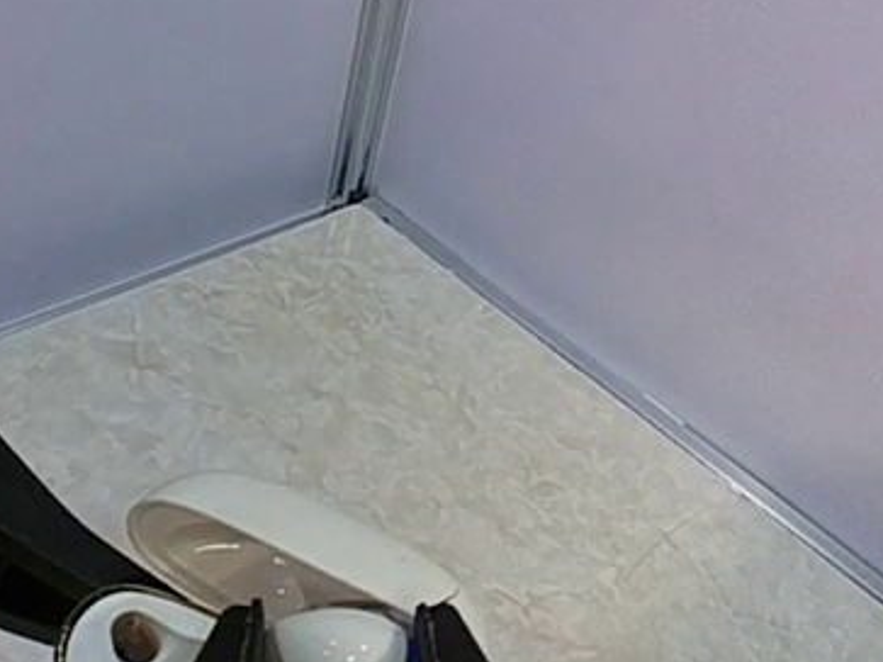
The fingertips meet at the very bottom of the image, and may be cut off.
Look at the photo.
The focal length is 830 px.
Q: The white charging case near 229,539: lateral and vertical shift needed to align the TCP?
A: 0.5 inches left, 0.2 inches up.
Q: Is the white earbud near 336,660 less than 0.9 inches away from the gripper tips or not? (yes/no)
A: Yes.
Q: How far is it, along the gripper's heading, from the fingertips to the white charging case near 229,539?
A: 0.5 inches.
